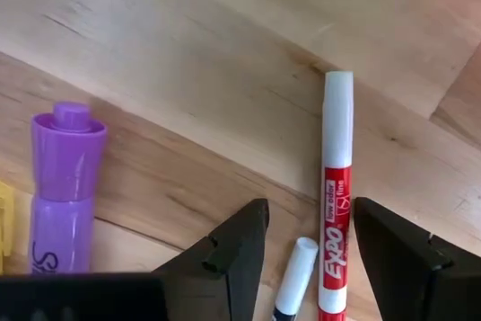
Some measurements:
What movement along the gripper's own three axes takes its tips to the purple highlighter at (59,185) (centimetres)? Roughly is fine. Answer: 7 cm left; 2 cm up; 2 cm back.
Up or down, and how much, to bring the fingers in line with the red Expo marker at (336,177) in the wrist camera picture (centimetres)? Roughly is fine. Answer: 2 cm up.
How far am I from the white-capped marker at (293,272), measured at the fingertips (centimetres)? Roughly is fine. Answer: 2 cm.
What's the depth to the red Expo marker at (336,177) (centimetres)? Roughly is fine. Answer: 9 cm.
